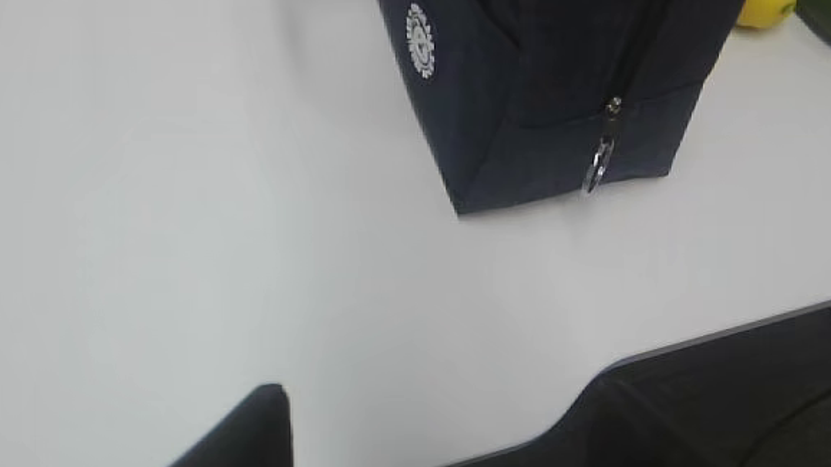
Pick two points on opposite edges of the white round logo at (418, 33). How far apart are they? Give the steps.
True size ≈ 3.4 cm
Edges: (414, 3), (426, 78)
Apparent size = √((426 - 414)² + (78 - 3)²) = 76 px
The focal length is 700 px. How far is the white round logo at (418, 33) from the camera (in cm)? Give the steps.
Distance from the camera = focal length · true size / apparent size = 700 · 3.4 / 76 = 31.3 cm
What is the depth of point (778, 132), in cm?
40.3
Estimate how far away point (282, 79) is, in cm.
39.8
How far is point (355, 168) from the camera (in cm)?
37.6
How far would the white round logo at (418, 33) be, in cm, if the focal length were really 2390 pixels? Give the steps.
Distance from the camera = focal length · true size / apparent size = 2390 · 3.4 / 76 = 106.9 cm
